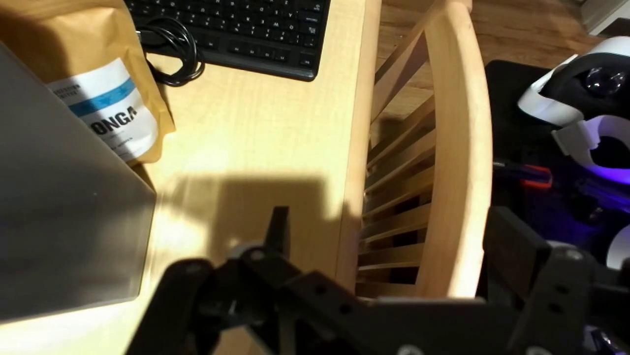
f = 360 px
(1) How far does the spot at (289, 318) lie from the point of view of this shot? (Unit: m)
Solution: around 0.10 m
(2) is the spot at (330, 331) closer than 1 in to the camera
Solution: no
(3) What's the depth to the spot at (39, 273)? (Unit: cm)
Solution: around 21 cm
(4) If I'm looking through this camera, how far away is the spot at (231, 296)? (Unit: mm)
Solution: around 114 mm
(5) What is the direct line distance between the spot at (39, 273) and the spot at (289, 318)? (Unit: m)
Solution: around 0.19 m
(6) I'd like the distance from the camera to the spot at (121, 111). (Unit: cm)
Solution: around 32 cm
